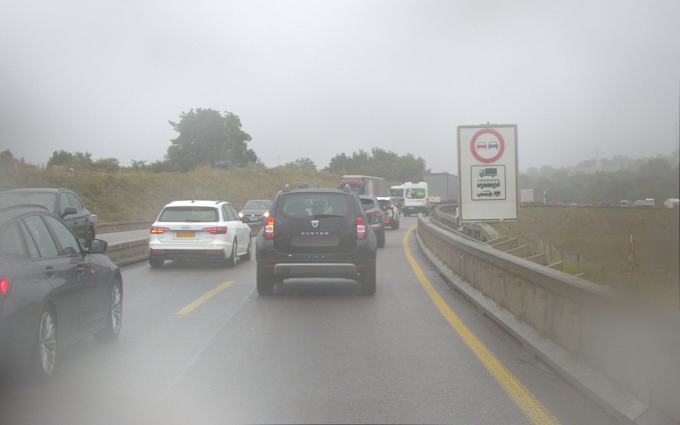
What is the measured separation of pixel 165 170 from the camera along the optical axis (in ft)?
80.1

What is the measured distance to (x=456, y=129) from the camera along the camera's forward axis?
25317 mm

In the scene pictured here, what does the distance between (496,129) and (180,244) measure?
6.94 m

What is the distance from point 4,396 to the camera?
26.5 ft

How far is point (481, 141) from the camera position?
25243 mm

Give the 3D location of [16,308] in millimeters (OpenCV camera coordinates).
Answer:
(-2197, 682, 8287)

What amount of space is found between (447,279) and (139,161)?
6.76 meters

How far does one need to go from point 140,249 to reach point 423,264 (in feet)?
19.2

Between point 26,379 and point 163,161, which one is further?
point 163,161

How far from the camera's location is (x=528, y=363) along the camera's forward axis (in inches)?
982

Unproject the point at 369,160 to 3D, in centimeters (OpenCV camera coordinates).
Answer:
(67, -99, 2546)

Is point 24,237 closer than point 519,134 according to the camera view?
Yes

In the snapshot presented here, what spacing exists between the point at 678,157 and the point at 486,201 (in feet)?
12.9

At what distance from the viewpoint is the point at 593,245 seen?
24906 mm

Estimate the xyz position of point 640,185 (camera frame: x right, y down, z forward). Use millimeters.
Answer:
(6175, -457, 24774)

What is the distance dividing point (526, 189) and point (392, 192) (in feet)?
9.10

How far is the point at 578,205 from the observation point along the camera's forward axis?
24952mm

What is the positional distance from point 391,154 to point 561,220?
12.4 ft

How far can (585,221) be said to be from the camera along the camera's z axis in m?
24.9

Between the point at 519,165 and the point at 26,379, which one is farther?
the point at 519,165

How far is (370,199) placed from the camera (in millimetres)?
25463
